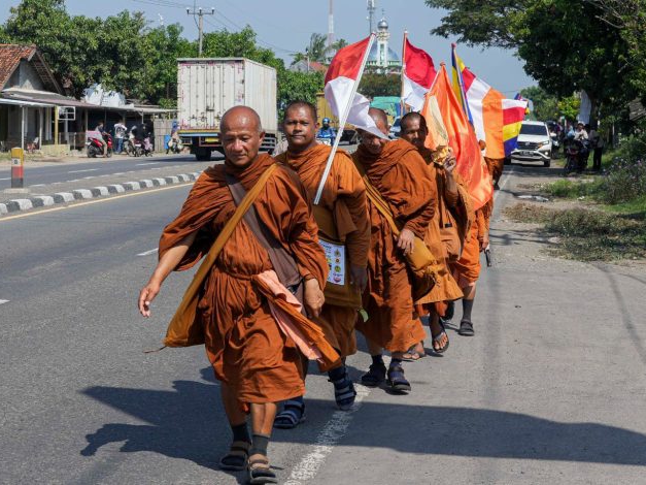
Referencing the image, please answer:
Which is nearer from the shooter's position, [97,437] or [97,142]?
[97,437]

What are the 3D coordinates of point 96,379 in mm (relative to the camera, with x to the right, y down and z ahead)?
(-1396, 841, 6487)

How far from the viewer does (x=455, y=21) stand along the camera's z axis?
47.5 m

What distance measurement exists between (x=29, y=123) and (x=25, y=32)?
6790 millimetres

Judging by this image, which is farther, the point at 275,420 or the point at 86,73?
the point at 86,73

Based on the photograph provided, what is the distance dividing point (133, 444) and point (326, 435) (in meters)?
0.98

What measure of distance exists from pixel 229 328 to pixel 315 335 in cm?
40

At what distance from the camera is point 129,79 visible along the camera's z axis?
51075mm

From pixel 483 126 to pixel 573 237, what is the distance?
20.3ft

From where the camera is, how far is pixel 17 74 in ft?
147

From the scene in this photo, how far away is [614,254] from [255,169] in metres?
9.82

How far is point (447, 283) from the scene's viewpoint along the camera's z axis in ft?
24.0

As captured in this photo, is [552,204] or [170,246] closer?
[170,246]

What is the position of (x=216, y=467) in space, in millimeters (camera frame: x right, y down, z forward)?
(-491, 1043, 4864)

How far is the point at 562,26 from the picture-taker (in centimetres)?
2750

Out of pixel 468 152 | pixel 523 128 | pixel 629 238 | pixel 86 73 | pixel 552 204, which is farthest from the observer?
pixel 86 73

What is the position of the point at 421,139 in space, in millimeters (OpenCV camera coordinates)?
(688, -714, 7279)

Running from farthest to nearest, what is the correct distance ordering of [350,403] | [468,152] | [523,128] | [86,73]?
[86,73] → [523,128] → [468,152] → [350,403]

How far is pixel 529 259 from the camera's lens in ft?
43.9

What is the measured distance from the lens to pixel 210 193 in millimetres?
4787

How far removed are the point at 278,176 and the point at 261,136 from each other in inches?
9.2

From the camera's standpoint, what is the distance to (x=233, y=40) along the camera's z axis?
6483 cm

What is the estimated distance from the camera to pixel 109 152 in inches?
1809
